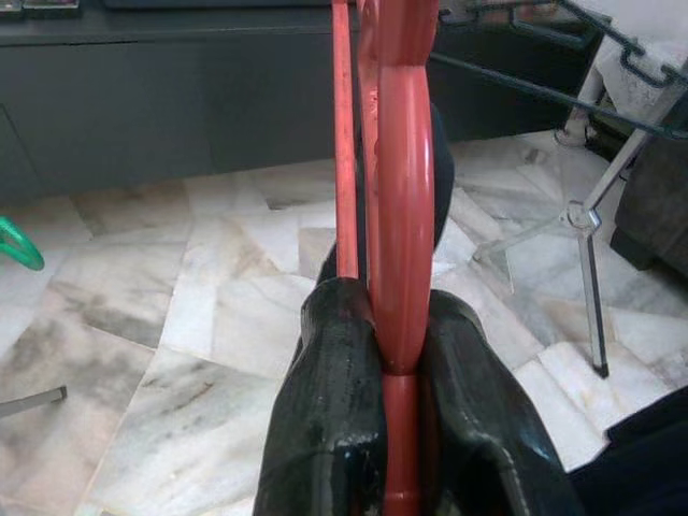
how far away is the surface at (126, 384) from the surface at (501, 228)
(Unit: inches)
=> The distance is about 44.0 inches.
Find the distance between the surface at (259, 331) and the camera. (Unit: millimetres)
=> 1011 millimetres from the camera.
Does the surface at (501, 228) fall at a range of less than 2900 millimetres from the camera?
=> yes
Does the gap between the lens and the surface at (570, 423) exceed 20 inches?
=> yes
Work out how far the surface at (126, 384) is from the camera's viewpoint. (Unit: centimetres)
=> 89.6 centimetres or so.
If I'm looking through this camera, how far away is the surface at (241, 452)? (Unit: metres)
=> 0.815 metres from the camera.
